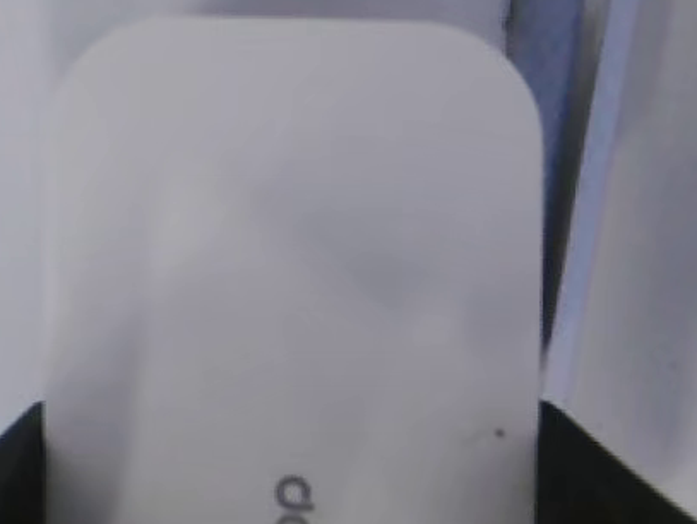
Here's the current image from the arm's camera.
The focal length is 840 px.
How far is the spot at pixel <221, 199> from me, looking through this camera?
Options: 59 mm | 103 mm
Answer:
103 mm
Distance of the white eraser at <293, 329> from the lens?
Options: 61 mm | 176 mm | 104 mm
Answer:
104 mm
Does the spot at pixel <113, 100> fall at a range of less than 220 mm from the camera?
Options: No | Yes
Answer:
Yes
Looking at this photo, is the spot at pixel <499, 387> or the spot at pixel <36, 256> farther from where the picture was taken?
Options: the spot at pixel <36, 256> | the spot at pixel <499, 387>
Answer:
the spot at pixel <36, 256>
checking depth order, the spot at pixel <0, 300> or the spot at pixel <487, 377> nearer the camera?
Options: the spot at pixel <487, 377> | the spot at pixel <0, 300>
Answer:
the spot at pixel <487, 377>
